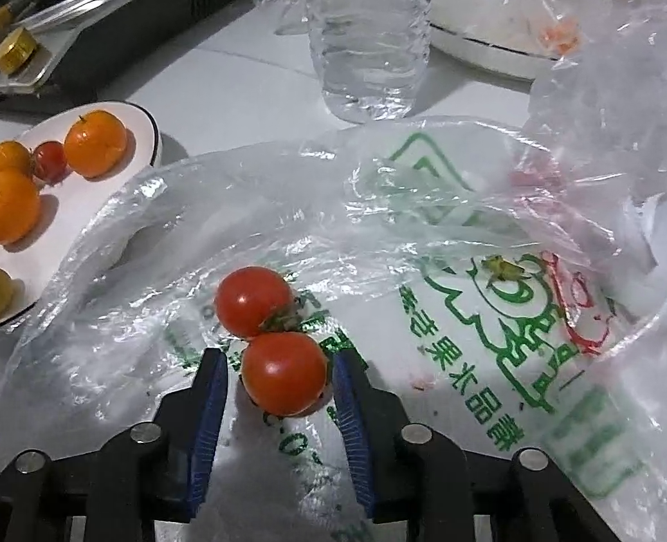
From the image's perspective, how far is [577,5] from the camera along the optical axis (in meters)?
0.181

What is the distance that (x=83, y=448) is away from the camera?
12.0cm

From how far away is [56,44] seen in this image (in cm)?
20.5

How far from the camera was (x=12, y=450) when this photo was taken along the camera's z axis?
11.0 cm

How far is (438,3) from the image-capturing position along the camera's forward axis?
219mm

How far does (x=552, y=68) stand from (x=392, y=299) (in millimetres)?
118

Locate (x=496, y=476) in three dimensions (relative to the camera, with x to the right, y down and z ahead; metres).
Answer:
(0.037, 0.045, 0.073)

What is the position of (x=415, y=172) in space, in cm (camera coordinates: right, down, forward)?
(3.5, -4.0, 15.8)

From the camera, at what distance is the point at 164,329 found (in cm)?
14.4

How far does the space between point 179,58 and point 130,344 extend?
0.290 meters

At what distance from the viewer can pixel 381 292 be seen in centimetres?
15.8

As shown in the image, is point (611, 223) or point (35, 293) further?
point (35, 293)

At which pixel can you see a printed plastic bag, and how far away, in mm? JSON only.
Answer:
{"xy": [478, 362], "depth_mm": 138}

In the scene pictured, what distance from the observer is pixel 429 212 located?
0.154 meters

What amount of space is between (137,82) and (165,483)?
338mm

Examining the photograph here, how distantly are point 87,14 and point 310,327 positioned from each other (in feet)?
1.013

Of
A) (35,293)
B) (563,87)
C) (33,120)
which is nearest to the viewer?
(563,87)

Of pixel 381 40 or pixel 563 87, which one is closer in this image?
pixel 563 87
